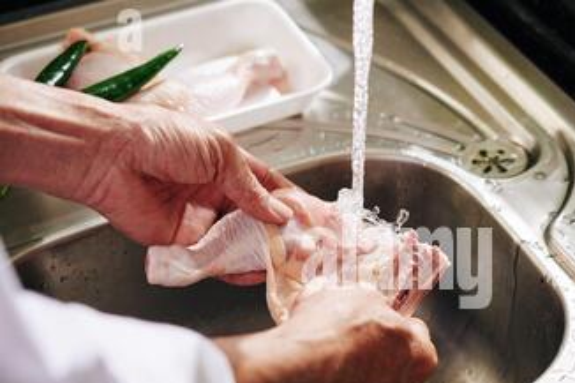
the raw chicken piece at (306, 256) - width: 0.3 ft
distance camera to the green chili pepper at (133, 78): 4.2 ft
